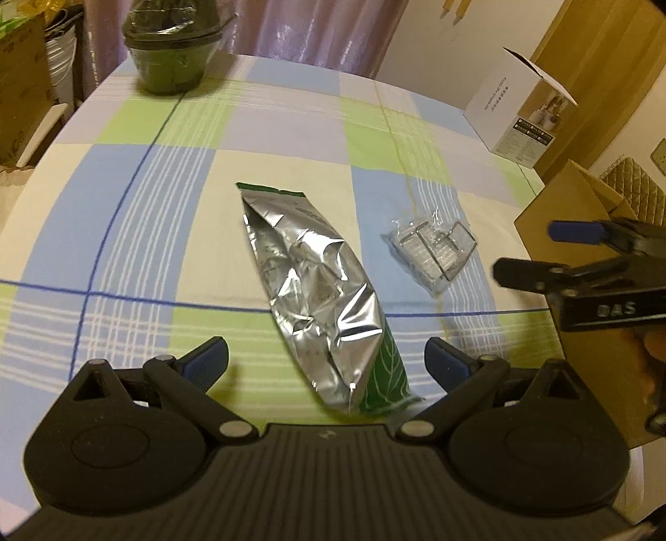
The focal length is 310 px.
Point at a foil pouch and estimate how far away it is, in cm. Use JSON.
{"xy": [312, 287], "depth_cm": 19.9}
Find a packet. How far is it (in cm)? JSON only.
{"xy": [431, 254], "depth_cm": 26.6}
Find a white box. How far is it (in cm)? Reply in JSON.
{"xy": [523, 112], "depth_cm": 40.7}
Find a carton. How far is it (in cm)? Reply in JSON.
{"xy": [563, 197], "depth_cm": 29.3}
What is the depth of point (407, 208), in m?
0.32
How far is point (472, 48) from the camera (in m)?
0.63
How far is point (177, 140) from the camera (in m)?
0.29
